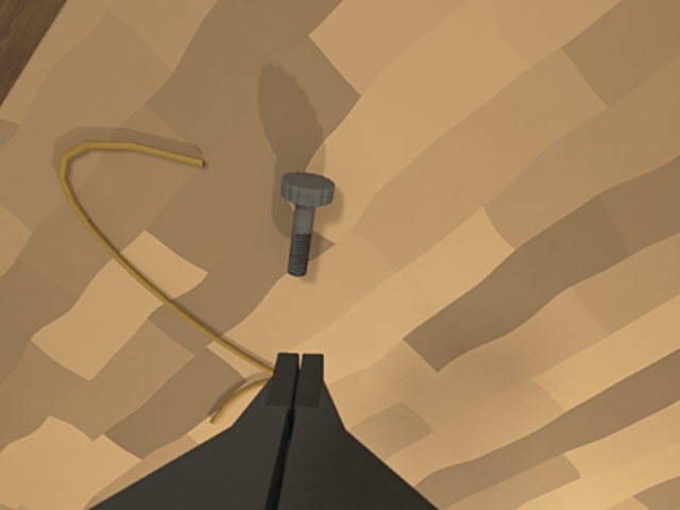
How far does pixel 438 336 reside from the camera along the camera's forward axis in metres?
0.28

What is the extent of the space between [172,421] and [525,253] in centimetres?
29.0

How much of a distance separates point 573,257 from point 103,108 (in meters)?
0.28

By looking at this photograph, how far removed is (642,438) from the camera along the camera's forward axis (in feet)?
1.04

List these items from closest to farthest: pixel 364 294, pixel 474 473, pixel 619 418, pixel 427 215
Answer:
pixel 427 215, pixel 364 294, pixel 619 418, pixel 474 473

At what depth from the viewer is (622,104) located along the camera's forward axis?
214 mm

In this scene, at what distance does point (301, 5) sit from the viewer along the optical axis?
0.658ft

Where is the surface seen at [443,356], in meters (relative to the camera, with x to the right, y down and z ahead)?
(0.072, 0.070, 0.292)

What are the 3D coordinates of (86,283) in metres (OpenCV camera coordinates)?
(-0.168, 0.019, 0.278)

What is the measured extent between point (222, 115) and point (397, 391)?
221mm

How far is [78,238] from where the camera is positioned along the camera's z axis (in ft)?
0.86

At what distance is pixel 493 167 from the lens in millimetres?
231

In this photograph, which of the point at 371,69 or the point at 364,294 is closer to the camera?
the point at 371,69

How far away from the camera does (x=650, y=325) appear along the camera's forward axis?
0.894 ft

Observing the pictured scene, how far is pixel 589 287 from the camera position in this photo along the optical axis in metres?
0.26

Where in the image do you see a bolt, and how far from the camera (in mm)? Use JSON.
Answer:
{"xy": [306, 197], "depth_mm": 215}

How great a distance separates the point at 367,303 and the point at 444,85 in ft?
0.45

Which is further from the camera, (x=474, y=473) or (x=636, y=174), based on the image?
(x=474, y=473)
